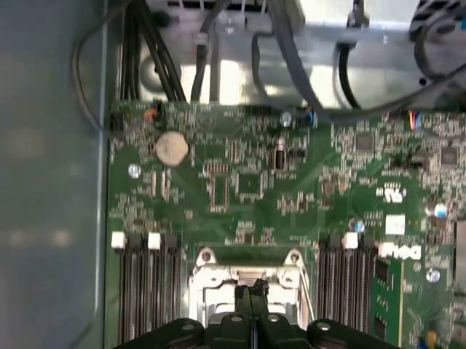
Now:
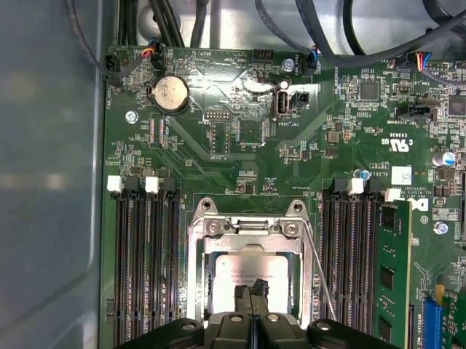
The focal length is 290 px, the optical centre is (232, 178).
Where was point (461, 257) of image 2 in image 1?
[453, 302]
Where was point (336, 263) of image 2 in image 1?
[332, 311]
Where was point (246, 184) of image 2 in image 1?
[245, 234]
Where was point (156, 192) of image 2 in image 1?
[158, 247]
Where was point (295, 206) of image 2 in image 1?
[292, 256]
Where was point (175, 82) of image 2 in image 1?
[176, 137]
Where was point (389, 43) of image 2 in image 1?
[383, 92]
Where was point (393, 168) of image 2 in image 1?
[387, 217]
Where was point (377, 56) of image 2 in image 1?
[372, 112]
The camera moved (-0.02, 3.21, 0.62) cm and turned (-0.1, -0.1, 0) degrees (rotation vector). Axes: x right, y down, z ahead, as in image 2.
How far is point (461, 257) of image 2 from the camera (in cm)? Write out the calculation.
Same point in image 1: (453, 302)
Lens distortion: small
Without the rotation = (453, 302) rotated by (0.1, 0.1, 0) degrees = (454, 302)
Parallax in y = 302 − 257 = 45 px
Pixels from centre = 302 − 178 = 124 px
Depth = (focal length × move down − pixels from centre × move ahead) ÷ parallax = (290 × 3.21 − 124 × 0.62) ÷ 45 = (930.9 − 76.88) ÷ 45 = 854.02 ÷ 45 = 19.0 cm
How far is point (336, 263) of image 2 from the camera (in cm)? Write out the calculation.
Same point in image 1: (332, 311)
Lens distortion: small
Without the rotation = (332, 311) rotated by (0.1, 0.1, 0) degrees = (332, 310)
Parallax in y = 310 − 263 = 47 px
Pixels from centre = 310 − 178 = 132 px
Depth = (focal length × move down − pixels from centre × move ahead) ÷ parallax = (290 × 3.21 − 132 × 0.62) ÷ 47 = (930.9 − 81.84) ÷ 47 = 849.06 ÷ 47 = 18.1 cm
